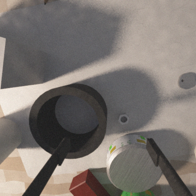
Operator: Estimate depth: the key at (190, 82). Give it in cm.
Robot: Roughly 16.0 centimetres
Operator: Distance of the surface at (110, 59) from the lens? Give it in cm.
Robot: Roughly 17.0 centimetres
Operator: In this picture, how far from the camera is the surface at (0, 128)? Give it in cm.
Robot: Roughly 18.0 centimetres
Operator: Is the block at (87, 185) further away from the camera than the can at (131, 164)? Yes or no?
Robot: Yes
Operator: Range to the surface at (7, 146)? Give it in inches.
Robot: Roughly 6.9 inches
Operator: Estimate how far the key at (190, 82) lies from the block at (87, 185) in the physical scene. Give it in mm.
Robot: Roughly 229 millimetres
